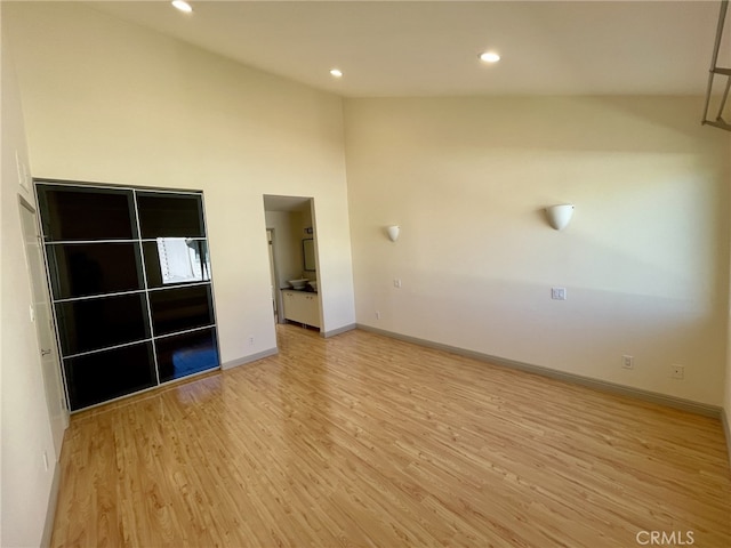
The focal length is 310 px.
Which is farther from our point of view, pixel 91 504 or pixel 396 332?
pixel 396 332

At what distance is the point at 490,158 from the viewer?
3730 millimetres

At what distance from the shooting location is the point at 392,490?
6.68 feet

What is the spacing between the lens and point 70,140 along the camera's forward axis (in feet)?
9.93

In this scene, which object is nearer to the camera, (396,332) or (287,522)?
(287,522)

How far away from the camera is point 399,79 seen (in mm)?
3551

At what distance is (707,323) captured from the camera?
8.63 ft

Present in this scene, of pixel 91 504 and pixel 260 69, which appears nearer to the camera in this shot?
pixel 91 504

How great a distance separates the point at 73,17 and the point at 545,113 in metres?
4.86

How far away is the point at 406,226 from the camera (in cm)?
474

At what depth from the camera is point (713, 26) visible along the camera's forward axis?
1.66m

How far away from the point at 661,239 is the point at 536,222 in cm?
105

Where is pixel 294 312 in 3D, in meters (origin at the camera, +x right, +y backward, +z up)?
(-1.48, -6.39, -0.79)

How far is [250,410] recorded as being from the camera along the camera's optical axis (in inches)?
124

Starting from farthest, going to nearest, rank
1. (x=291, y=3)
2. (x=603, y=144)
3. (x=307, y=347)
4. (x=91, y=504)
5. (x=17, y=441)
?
(x=307, y=347)
(x=603, y=144)
(x=291, y=3)
(x=91, y=504)
(x=17, y=441)

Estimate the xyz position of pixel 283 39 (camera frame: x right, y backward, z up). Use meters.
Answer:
(-0.84, -3.17, 2.42)

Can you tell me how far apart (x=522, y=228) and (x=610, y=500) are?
2.56 meters

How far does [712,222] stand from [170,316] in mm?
5500

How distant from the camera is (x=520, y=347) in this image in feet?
12.4

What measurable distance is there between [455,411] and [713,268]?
2.47 metres

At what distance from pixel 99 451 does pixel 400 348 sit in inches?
138

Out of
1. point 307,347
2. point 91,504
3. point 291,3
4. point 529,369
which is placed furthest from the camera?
point 307,347

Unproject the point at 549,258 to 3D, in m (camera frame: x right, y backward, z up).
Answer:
(2.04, -3.41, 0.17)
